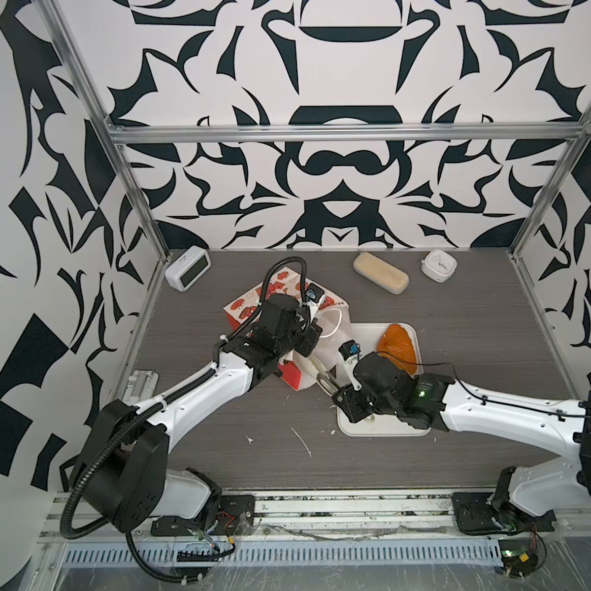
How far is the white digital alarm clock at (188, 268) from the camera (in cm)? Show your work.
Edge pixels: (171, 285), (206, 250)
Physical size ≈ 14.5 cm
Apparent size = √((206 - 171)² + (285 - 250)²) = 49 px
Focal length ≈ 370 px
Depth = focal length × physical size / apparent size = 370 × 14.5 / 49 = 109.5 cm
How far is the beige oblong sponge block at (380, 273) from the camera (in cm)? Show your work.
Edge pixels: (354, 258), (407, 288)
Physical size ≈ 18.9 cm
Apparent size = √((407 - 354)² + (288 - 258)²) = 61 px
Depth = focal length × physical size / apparent size = 370 × 18.9 / 61 = 114.6 cm
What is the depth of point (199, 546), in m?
0.741
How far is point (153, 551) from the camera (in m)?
0.713
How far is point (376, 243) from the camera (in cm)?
126.5
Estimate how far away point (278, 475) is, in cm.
81.0
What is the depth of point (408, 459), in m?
0.822
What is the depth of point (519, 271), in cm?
123.6
